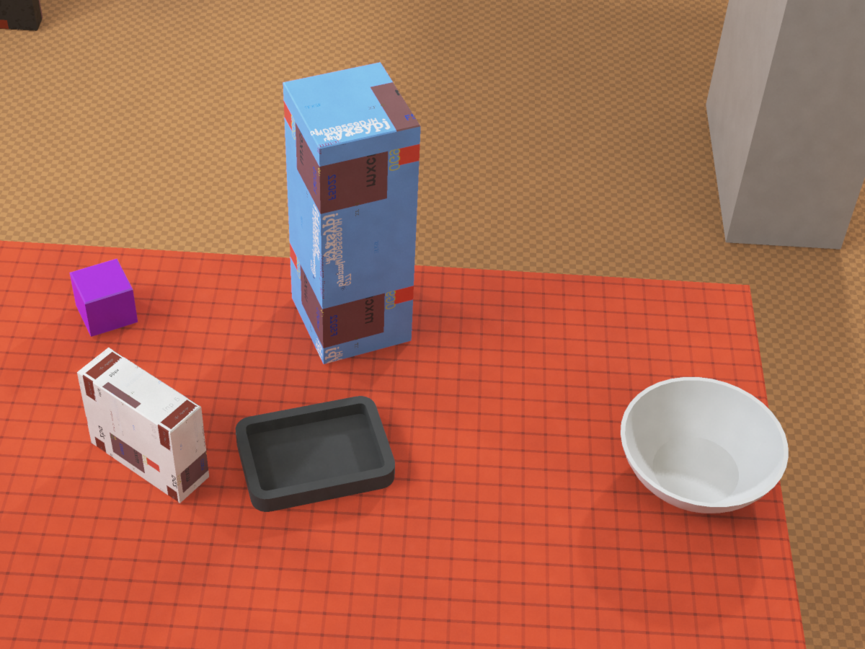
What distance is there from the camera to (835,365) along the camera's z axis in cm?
209.5

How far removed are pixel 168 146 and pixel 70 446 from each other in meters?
1.44

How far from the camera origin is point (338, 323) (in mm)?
1042

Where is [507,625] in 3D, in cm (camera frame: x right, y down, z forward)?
(4.8, 19.2, 92.0)

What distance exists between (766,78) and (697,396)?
1127 mm

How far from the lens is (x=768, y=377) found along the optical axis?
2073 millimetres

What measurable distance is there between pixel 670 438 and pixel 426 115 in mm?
1512

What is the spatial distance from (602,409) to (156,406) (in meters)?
0.32

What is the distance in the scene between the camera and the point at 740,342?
110.1 centimetres

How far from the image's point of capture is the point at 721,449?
40.23 inches

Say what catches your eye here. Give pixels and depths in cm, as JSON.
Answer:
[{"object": "tray", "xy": [314, 453], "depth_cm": 100.6}, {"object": "box", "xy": [144, 424], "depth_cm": 93.7}]

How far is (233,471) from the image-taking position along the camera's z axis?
1.00 metres

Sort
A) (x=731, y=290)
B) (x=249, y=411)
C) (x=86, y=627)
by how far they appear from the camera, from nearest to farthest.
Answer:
1. (x=86, y=627)
2. (x=249, y=411)
3. (x=731, y=290)

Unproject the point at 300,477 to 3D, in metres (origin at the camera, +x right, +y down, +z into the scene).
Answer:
(-0.090, 0.105, 0.991)

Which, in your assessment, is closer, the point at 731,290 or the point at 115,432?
the point at 115,432

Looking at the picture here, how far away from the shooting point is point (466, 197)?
7.607 feet

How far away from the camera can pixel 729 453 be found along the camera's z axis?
1.02 meters

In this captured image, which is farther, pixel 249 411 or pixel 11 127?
pixel 11 127
